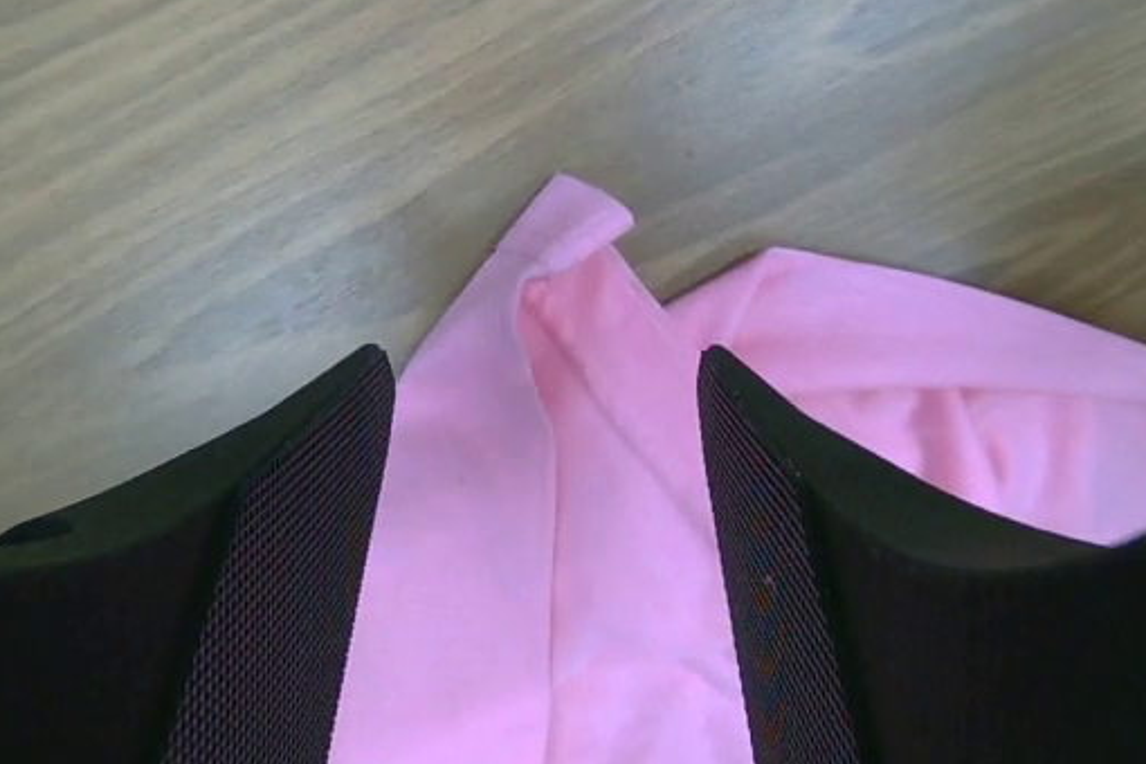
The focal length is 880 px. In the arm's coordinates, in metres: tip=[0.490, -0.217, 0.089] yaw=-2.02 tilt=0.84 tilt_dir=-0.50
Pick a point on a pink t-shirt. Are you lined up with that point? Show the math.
Pink t-shirt: pixel (560, 446)
Going straight down, the gripper lands at: (536, 308)
Error right in the image ≈ 0.005 m
Error up in the image ≈ -0.034 m
Image right, in the arm's axes = (cos(yaw), sin(yaw)) = (cos(-2.02), sin(-2.02)) = (-0.434, -0.901)
Image up, in the arm's axes = (-sin(yaw), cos(yaw)) = (0.901, -0.434)
Move = error right × image right + error up × image up = 0.005 × (-0.434, -0.901) + (-0.034) × (0.901, -0.434) = (-0.033, 0.010) m
Goal = tip + move = (0.490, -0.217) + (-0.033, 0.010) = (0.457, -0.207) m
Length of the move = √((-0.033)² + 0.010²) = 0.034 m
Lined up (within 0.02 m)? 0.034 ≥ 0.02, so no
